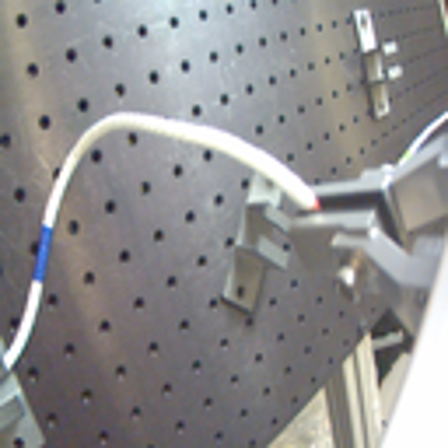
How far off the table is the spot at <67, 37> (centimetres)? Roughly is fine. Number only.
0
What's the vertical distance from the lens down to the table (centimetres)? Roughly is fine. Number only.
22
